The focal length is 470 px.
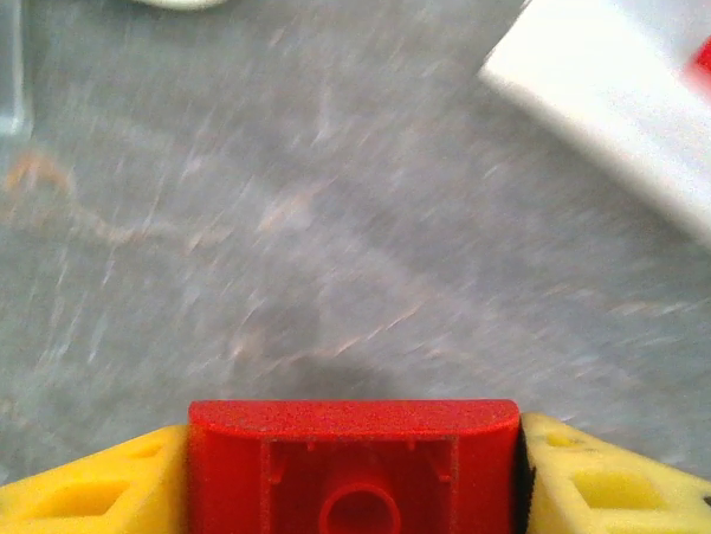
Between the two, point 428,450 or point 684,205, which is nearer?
point 428,450

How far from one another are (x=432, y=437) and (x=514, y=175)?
0.120m

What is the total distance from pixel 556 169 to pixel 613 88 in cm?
4.0

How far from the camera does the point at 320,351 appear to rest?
145mm

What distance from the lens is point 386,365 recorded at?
0.484ft

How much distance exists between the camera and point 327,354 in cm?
14.5

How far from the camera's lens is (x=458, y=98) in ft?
0.544

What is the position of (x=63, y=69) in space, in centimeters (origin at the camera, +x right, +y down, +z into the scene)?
(-9.1, -6.2, 14.4)

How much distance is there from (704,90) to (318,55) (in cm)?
11.5

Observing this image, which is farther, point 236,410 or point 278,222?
point 278,222

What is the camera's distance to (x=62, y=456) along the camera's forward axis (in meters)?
0.128

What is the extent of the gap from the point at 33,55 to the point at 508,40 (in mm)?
143

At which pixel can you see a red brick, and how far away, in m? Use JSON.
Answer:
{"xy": [354, 493], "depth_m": 0.069}

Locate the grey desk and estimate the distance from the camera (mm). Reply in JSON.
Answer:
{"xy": [335, 226], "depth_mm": 151}

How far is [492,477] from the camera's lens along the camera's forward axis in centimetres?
7.2

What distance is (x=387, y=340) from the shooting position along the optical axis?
149 millimetres

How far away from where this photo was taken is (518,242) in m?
0.162

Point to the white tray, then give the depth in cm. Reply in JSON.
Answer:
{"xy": [618, 96], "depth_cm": 13.2}

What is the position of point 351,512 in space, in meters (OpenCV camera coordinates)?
(-0.001, 0.037, 0.069)

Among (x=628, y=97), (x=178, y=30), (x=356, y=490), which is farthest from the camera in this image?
(x=178, y=30)
